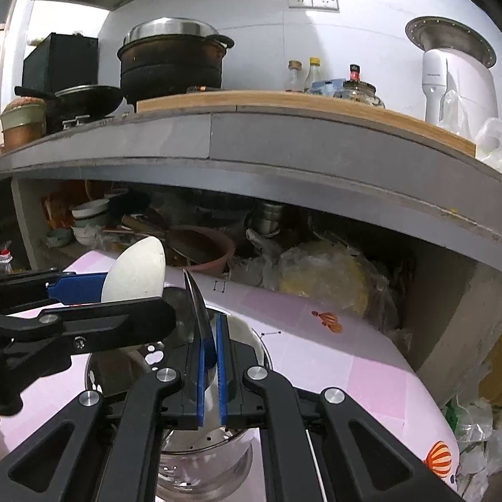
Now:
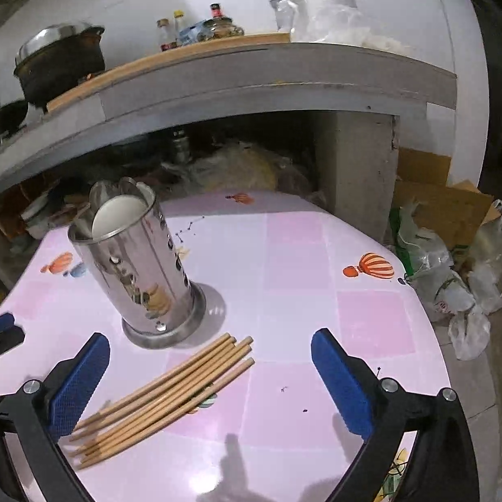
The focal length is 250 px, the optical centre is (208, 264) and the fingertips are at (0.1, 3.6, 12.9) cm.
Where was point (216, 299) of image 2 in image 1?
[260, 467]
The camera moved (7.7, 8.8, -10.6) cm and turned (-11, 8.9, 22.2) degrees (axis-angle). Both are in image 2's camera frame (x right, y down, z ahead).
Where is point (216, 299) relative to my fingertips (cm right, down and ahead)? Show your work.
Match in image 1: (260, 467)
Lens distortion: too large to triangulate
Depth ≈ 33.5 cm
Right of the camera = (x − centre x) × depth / focal length = (216 − 208) × 33.5 / 250 = 1.1 cm
Down from the camera = (y − centre y) × depth / focal length = (299 − 264) × 33.5 / 250 = 4.7 cm
Offset = (right, down, depth) − fingertips = (1.1, 4.7, 33.5) − (0.1, 3.6, 12.9) = (1.0, 1.1, 20.6) cm
Between the fingers? no
